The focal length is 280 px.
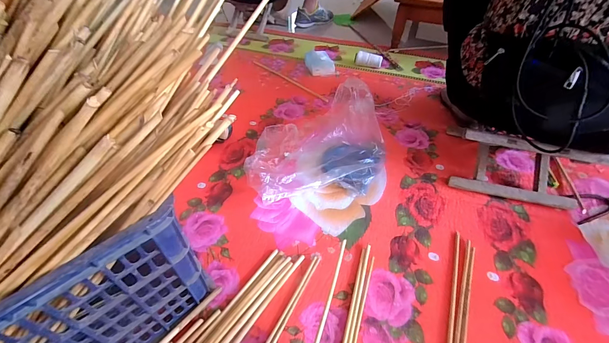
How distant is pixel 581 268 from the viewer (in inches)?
23.42

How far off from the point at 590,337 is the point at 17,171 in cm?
84.8

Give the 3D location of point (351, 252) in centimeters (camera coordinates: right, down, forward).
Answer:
(10.2, 17.6, 61.4)

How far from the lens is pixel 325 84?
3.623ft

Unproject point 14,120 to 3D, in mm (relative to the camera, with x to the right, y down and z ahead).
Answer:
(-270, -48, 265)

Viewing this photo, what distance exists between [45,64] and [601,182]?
112.5 cm

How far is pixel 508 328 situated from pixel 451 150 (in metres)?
0.489

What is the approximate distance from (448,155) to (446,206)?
0.661 ft

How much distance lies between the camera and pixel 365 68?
3.887 ft

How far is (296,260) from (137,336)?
295 millimetres

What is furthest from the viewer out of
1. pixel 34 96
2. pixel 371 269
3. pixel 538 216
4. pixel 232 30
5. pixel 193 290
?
pixel 232 30

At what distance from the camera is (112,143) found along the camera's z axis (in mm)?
269

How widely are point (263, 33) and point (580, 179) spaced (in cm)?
135.9

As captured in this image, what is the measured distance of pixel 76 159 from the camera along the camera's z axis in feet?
0.888

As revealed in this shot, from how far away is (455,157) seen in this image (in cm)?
82.8

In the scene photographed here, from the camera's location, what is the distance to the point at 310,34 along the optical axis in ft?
4.883

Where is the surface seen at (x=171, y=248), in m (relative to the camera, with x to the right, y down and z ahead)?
(-0.186, 0.108, 0.398)

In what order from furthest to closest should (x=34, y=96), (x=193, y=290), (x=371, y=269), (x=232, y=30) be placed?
(x=232, y=30), (x=371, y=269), (x=193, y=290), (x=34, y=96)

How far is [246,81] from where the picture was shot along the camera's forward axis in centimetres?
113.8

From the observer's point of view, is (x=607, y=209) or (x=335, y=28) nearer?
(x=607, y=209)

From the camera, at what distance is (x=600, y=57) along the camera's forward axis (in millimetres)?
421

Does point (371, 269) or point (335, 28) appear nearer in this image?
point (371, 269)

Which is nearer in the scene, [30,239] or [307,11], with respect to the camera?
[30,239]
